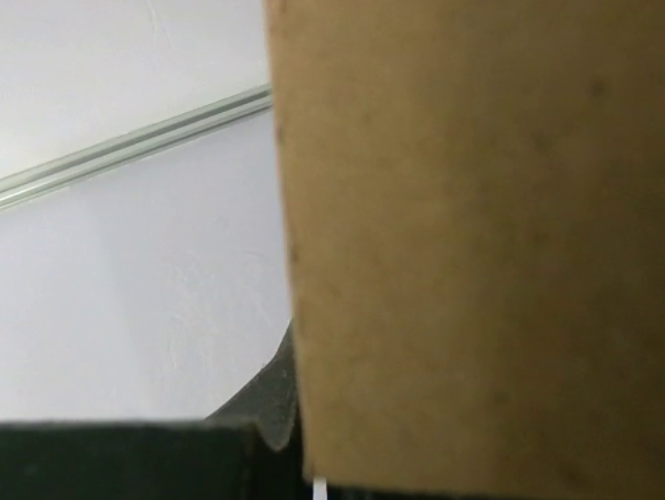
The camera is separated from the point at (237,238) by 29.0 inches.
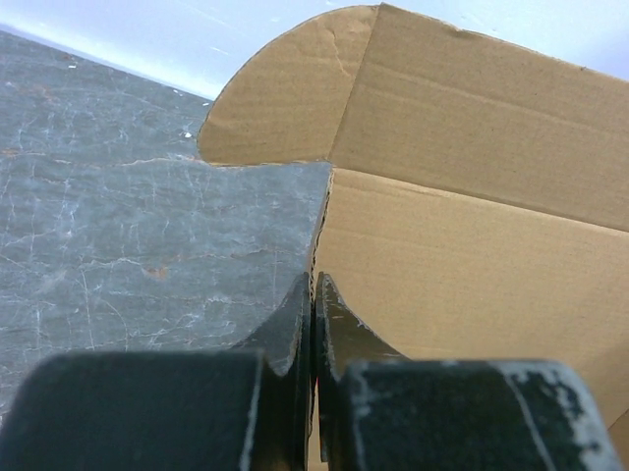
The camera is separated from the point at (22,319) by 10.9 inches.
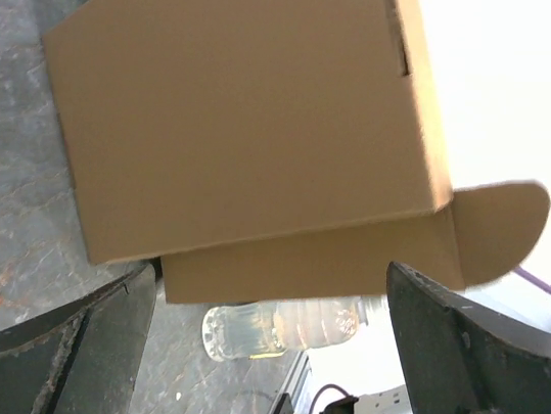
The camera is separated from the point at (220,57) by 9.5 inches.
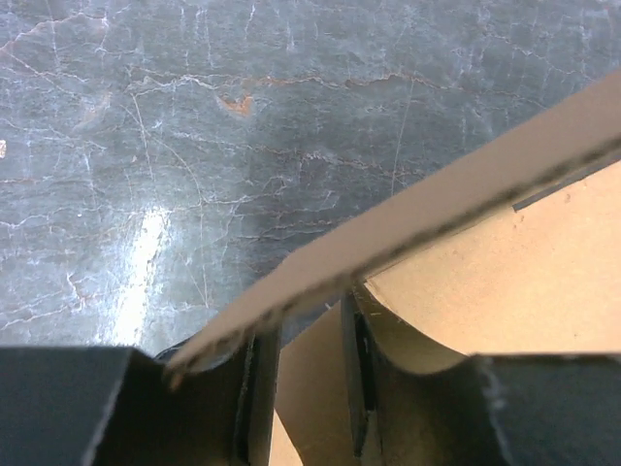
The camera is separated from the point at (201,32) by 8.4 inches.
